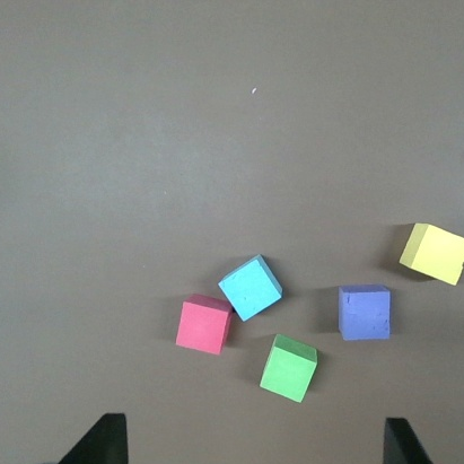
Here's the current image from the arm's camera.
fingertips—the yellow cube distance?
around 440mm
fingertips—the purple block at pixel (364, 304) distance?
around 408mm
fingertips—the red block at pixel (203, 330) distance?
around 415mm
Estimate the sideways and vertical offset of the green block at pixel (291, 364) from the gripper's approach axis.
20mm to the right; 88mm down
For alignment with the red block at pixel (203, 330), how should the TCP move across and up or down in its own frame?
94mm to the left; 44mm down
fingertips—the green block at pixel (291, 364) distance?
around 411mm
